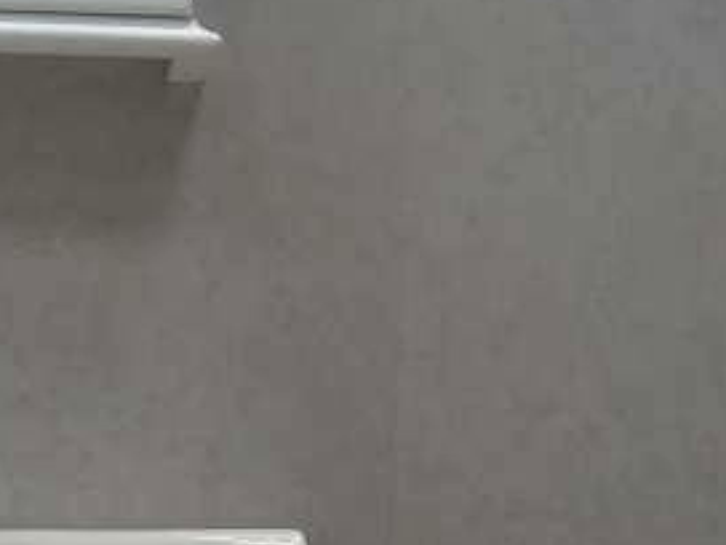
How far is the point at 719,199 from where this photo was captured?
0.950 meters

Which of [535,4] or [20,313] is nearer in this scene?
[20,313]

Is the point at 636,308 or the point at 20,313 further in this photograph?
the point at 636,308

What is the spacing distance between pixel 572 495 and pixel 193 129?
450 mm

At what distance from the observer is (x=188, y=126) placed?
84.6cm

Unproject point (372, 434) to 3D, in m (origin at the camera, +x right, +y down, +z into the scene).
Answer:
(0.007, 0.137, 0.883)

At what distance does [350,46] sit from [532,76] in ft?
0.506

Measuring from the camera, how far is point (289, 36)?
86.5cm

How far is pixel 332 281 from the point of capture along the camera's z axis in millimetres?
874

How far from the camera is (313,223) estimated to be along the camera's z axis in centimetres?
87.0

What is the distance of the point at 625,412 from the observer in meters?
0.934

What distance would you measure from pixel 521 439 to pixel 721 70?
35.2 centimetres

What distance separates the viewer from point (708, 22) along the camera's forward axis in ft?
3.101

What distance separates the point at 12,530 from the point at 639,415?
1.785 feet

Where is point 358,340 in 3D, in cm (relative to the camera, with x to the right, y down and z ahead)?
(-0.5, 5.8, 88.0)

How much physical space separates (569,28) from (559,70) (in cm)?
3.5

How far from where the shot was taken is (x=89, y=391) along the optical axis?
826 mm

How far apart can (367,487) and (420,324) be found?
14.5 centimetres

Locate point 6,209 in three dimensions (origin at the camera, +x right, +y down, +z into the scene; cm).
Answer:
(-28.3, -5.1, 81.1)

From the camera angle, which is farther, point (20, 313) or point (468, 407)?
point (468, 407)

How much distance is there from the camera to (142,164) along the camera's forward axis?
83.7cm
